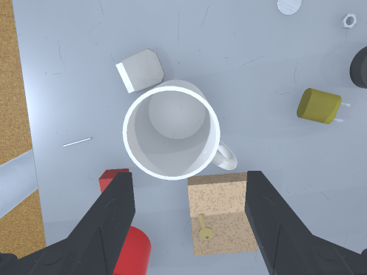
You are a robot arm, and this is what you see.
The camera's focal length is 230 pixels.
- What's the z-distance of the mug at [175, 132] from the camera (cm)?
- around 28.9 centimeters
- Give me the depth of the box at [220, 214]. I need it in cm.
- around 29.4 centimeters
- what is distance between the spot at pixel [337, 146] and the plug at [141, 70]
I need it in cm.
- around 26.0 centimeters
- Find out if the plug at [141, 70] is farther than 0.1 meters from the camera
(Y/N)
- Y
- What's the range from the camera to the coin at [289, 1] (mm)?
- around 250 millimeters
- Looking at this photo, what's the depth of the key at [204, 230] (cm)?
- around 29.8 centimeters
